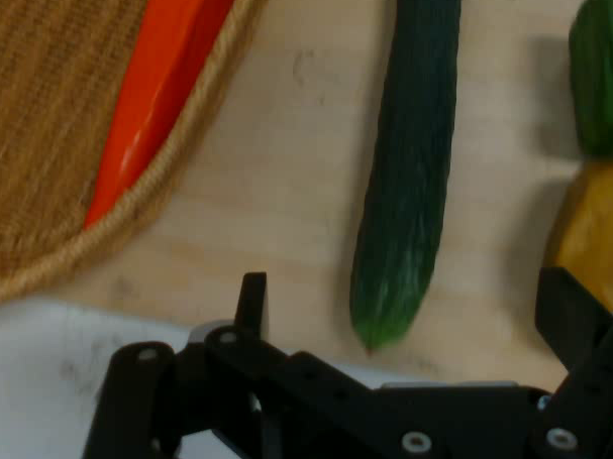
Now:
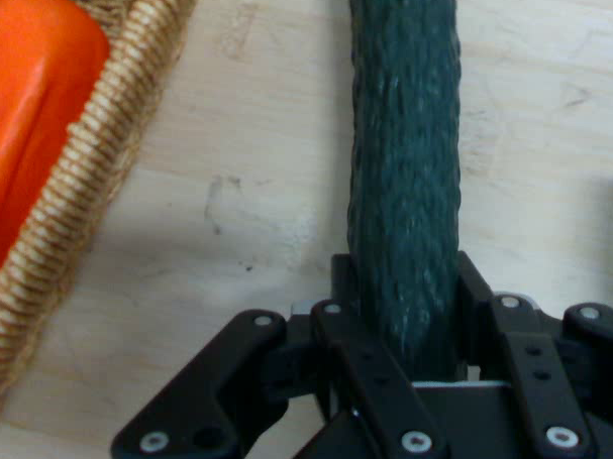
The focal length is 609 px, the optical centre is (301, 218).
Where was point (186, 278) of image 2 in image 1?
[293, 116]
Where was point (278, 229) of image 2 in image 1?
[344, 87]
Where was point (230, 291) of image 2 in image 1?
[319, 121]
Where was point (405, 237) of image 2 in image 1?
[418, 60]
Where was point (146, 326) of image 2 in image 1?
[272, 142]
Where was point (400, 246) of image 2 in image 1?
[416, 64]
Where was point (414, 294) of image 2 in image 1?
[424, 86]
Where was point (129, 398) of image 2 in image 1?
[265, 181]
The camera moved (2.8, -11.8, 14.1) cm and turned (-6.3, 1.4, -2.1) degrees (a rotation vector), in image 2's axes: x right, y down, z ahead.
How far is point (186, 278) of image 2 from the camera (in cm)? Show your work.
In image 1: (293, 116)
Lens distortion: small
With the camera's turn undone = (293, 116) rotated by (6.3, -1.4, 2.1) degrees = (283, 45)
Parallax in y = 45 - 278 = -233 px
Pixels from centre = 45 - 218 = -173 px
Depth = (focal length · move down - pixels from centre · move ahead) / parallax = (609 · (-11.8) - (-173) · 14.1) / (-233) = (-7186.2 - (-2439.3)) / (-233) = -4746.9 / (-233) = 20.4 cm
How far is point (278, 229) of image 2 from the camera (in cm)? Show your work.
In image 1: (344, 87)
Lens distortion: small
With the camera's turn undone = (344, 87) rotated by (6.3, -1.4, 2.1) degrees = (336, 17)
Parallax in y = 17 - 229 = -212 px
Pixels from centre = 17 - 218 = -201 px
Depth = (focal length · move down - pixels from centre · move ahead) / parallax = (609 · (-11.8) - (-201) · 14.1) / (-212) = (-7186.2 - (-2834.1)) / (-212) = -4352.1 / (-212) = 20.5 cm
